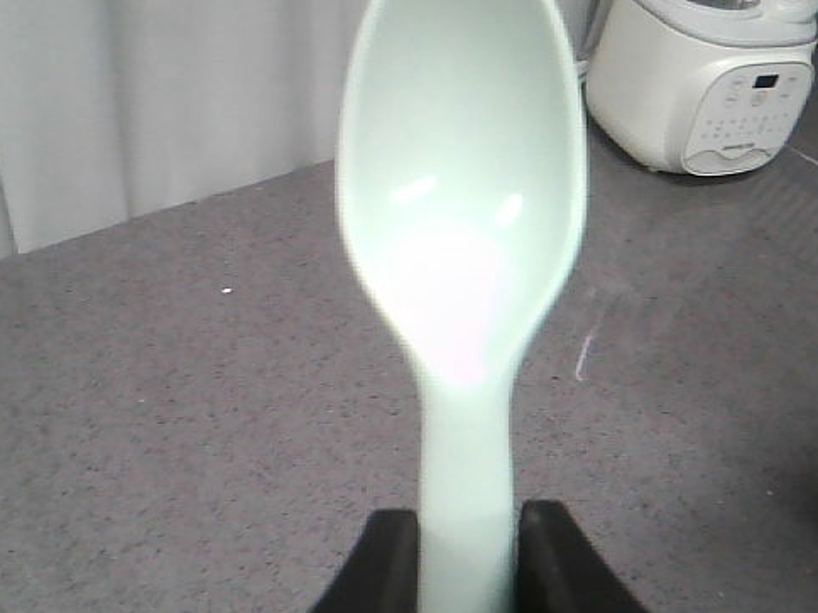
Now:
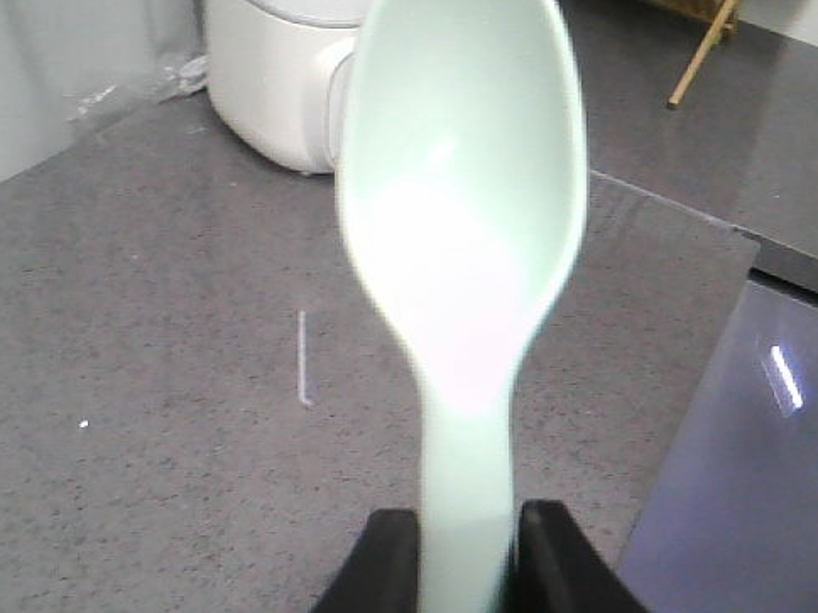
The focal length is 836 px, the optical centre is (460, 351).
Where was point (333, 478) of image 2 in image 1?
[650, 412]
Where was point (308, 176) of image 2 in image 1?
[654, 172]
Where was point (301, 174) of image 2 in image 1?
[648, 170]
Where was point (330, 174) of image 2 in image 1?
[675, 174]
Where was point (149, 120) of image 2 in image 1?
hidden
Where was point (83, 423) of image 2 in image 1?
hidden
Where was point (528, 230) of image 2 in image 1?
moved
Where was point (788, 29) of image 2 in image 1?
out of view
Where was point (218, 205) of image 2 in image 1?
hidden
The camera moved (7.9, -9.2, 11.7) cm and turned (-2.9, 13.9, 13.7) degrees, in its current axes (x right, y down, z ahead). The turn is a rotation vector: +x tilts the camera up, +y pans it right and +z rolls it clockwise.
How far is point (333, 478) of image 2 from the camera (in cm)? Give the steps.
Same point in image 1: (650, 412)
Lens distortion: small
Corrected for the turn = (650, 412) rotated by (2.9, -13.9, -13.7) degrees = (449, 347)
Shift in y = 347 - 478 = -131 px
Pixels from centre = 347 - 351 = -4 px
Depth = (focal length × move down - pixels from centre × move ahead) / shift = (836 × (-9.2) - (-4) × 11.7) / (-131) = (-7691.2 - (-46.8)) / (-131) = -7644.4 / (-131) = 58.4 cm
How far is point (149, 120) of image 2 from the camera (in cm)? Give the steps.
Same point in image 1: hidden, so can't triangulate
Depth ≈ 86.6 cm
